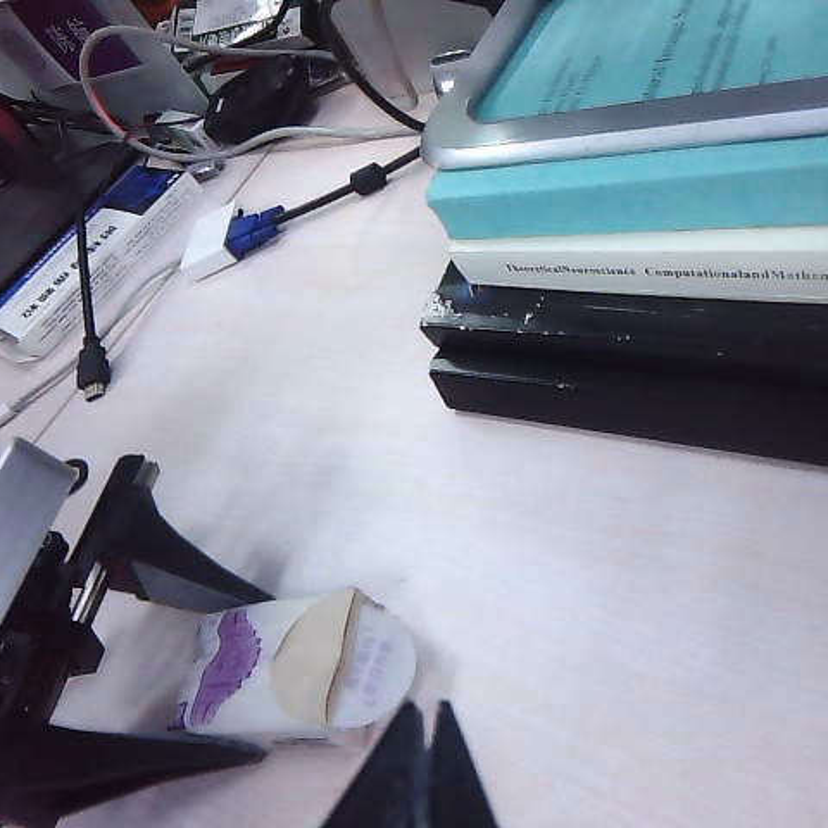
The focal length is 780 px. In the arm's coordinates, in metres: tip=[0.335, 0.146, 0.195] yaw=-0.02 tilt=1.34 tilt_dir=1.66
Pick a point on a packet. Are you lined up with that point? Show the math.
Packet: at (292, 663)
Where the gripper would land if it went straight down: below the image
Offset right in the image ≈ -0.137 m
Offset up in the image ≈ 0.090 m
Image right, in the arm's axes = (cos(yaw), sin(yaw)) = (cos(-0.02), sin(-0.02)) = (1.000, -0.020)
Image up, in the arm's axes = (-sin(yaw), cos(yaw)) = (0.020, 1.000)
Move = offset right × image right + offset up × image up = -0.137 × (1.000, -0.020) + 0.090 × (0.020, 1.000) = (-0.135, 0.093) m
Target = tip + move = (0.335, 0.146) + (-0.135, 0.093) = (0.200, 0.239) m
Distance to move = √((-0.135)² + 0.093²) = 0.164 m
Lined up (within 0.02 m)? 0.164 ≥ 0.02, so no
